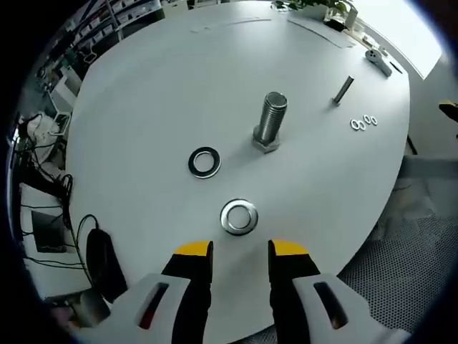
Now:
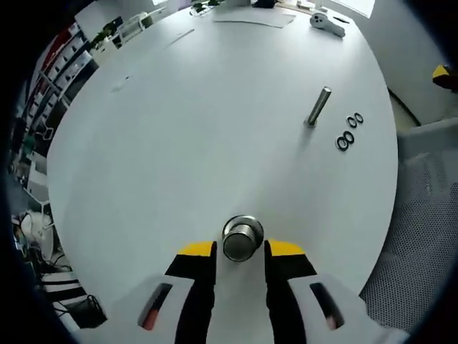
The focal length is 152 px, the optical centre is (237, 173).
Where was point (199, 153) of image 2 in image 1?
[251, 84]
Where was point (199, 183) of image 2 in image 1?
[244, 98]
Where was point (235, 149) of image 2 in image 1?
[278, 91]
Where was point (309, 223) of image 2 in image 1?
[317, 157]
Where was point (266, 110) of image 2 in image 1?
[307, 83]
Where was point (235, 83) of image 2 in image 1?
[290, 62]
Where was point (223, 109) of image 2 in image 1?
[277, 70]
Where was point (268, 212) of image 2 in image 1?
[288, 133]
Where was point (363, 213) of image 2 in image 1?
[361, 181]
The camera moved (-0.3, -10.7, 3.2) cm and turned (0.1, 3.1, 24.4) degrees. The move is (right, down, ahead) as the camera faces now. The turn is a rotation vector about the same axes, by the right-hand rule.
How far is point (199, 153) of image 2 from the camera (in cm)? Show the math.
Match in image 1: (251, 84)
Lens distortion: too large to triangulate
Estimated depth ≈ 16.8 cm
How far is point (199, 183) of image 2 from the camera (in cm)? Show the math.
Match in image 1: (244, 98)
Lens distortion: too large to triangulate
Estimated depth ≈ 15.9 cm
